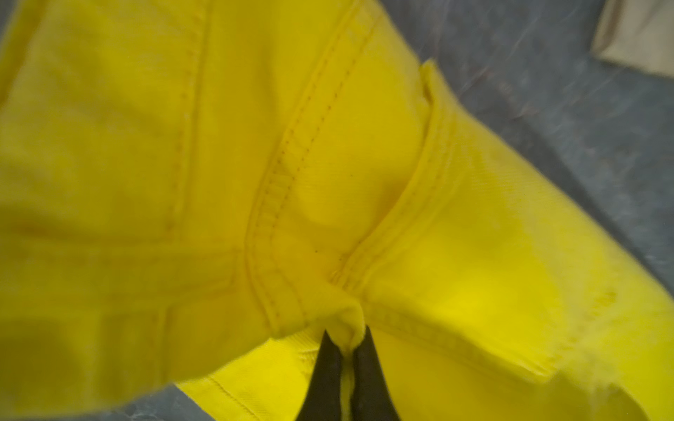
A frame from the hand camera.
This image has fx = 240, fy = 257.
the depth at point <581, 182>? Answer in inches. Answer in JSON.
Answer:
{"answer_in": 5.6}
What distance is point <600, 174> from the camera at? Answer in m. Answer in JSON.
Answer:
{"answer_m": 0.141}
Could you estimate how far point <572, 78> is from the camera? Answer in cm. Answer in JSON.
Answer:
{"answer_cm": 12.9}
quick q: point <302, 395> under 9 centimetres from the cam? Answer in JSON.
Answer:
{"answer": false}
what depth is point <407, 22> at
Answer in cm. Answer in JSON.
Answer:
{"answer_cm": 11.9}
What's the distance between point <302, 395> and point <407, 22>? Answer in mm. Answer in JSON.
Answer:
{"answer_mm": 198}
